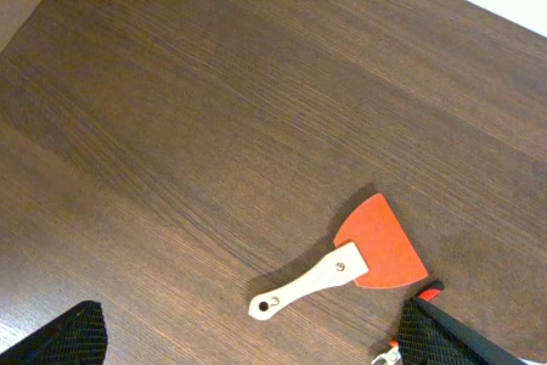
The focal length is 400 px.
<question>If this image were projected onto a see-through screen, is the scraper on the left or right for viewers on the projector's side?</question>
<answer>right</answer>
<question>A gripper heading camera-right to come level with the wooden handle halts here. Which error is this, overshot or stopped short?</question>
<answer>stopped short</answer>
